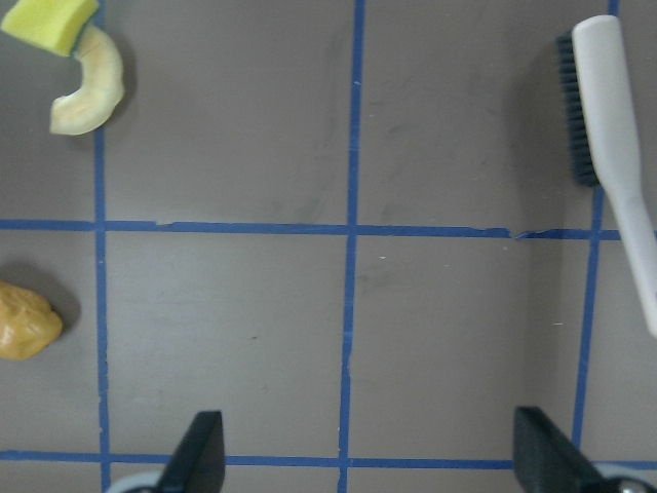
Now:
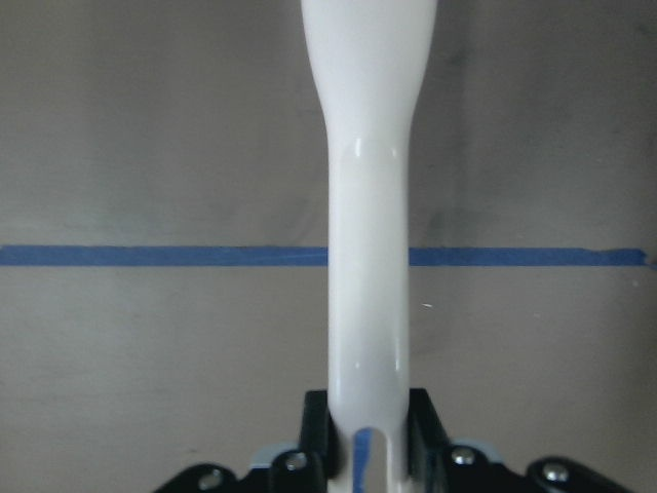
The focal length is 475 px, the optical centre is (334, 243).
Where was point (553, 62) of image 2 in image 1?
[443, 129]
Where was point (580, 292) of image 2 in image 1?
[473, 253]
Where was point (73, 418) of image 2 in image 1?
[196, 315]
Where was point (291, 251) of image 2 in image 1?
[310, 226]
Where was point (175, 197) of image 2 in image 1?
[253, 198]
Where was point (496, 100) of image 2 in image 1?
[414, 148]
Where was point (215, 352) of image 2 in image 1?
[270, 281]
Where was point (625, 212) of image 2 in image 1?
[494, 207]
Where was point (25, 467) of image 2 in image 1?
[169, 343]
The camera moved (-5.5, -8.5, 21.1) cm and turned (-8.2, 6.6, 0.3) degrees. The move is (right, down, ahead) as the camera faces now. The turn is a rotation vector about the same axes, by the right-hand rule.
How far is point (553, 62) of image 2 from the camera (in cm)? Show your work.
Match in image 1: (443, 129)
Lens distortion: small
Corrected for the turn = (443, 129) rotated by (8.2, -6.6, -0.3) degrees = (389, 57)
Disparity in x = 389 − 553 = -164 px
Pixels from centre = 389 − 334 = 55 px
Depth = (focal length × move right − pixels from centre × move ahead) ÷ disparity = (475 × (-5.5) − 55 × 21.1) ÷ (-164) = (-2612.5 − 1160.5) ÷ (-164) = -3773 ÷ (-164) = 23.0 cm
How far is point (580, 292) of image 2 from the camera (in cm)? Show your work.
Match in image 1: (473, 253)
Lens distortion: small
Corrected for the turn = (473, 253) rotated by (8.2, -6.6, -0.3) degrees = (416, 185)
Disparity in x = 416 − 580 = -164 px
Pixels from centre = 416 − 334 = 82 px
Depth = (focal length × move right − pixels from centre × move ahead) ÷ disparity = (475 × (-5.5) − 82 × 21.1) ÷ (-164) = (-2612.5 − 1730.2) ÷ (-164) = -4342.7 ÷ (-164) = 26.5 cm
